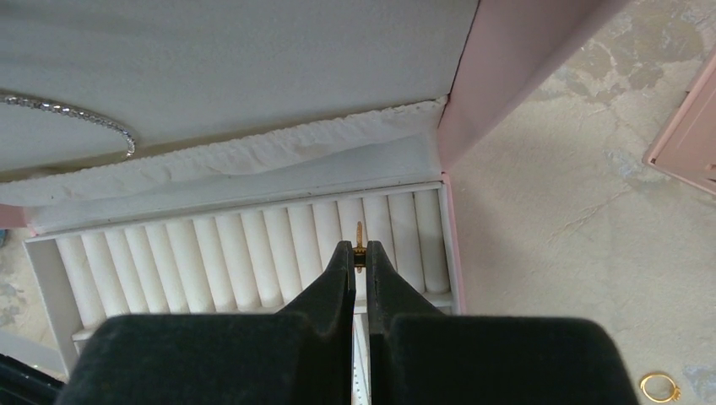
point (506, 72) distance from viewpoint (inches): 2.8
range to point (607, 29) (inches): 8.8
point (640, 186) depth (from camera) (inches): 9.5
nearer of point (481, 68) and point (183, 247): point (481, 68)
